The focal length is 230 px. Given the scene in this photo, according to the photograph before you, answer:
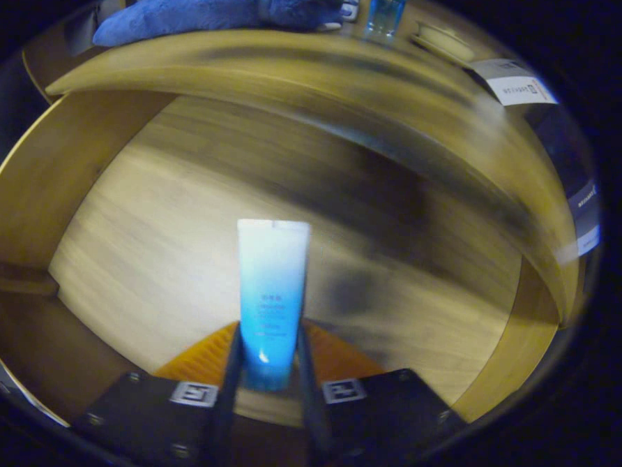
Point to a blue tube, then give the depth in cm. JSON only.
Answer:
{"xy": [270, 293], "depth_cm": 11.1}

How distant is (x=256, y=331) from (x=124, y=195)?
167 mm

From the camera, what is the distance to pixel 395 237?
16.2 centimetres

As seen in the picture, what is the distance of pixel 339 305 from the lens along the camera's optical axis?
0.149 metres

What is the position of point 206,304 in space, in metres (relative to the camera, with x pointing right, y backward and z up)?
(-0.068, -0.135, -0.055)

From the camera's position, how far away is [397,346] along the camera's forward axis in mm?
145

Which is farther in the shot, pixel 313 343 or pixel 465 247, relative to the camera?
pixel 465 247

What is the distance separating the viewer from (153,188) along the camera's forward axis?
0.151m

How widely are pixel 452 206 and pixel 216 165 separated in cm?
20.5

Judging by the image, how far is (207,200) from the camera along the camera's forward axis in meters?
0.154

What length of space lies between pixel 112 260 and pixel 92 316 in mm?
63

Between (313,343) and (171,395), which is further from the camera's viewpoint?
(313,343)

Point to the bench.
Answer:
[265, 56]

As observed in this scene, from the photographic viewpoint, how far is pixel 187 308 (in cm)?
13.2

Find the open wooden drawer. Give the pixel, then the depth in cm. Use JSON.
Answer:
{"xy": [153, 209], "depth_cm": 14.6}

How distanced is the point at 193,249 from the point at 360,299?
0.123 m

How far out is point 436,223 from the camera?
16.9 centimetres

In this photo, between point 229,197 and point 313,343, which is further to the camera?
point 229,197

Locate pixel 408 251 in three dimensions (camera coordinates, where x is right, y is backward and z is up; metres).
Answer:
(0.074, -0.161, -0.015)

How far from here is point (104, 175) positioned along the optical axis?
0.478 feet
